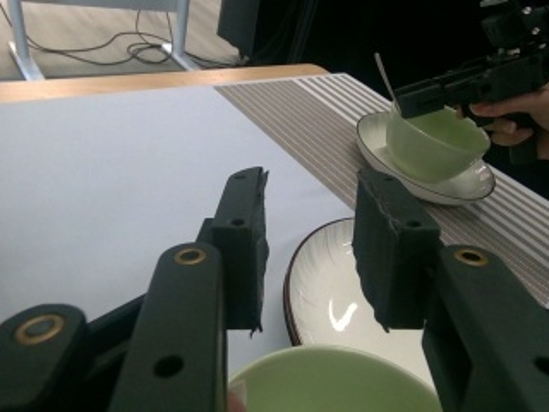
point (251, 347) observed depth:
24.0 centimetres
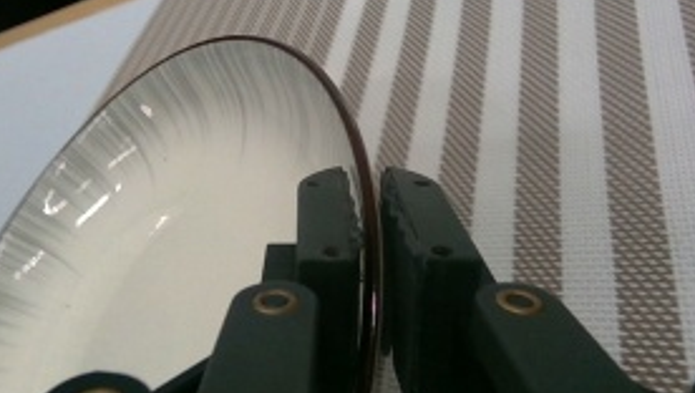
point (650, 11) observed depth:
17.4 centimetres
